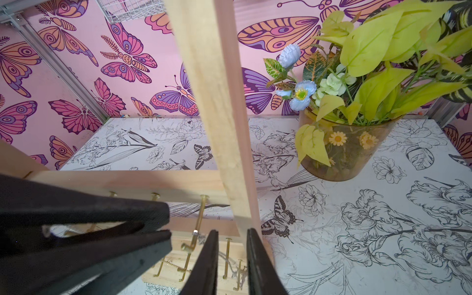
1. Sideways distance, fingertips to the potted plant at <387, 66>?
22.3 centimeters to the right.
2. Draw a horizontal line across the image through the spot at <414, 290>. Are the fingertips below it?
No.
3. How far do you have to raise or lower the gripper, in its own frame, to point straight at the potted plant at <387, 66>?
7.5 centimeters up.
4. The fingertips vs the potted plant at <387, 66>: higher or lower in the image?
Lower.
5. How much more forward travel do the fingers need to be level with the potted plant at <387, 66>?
Approx. 20.0 centimeters.
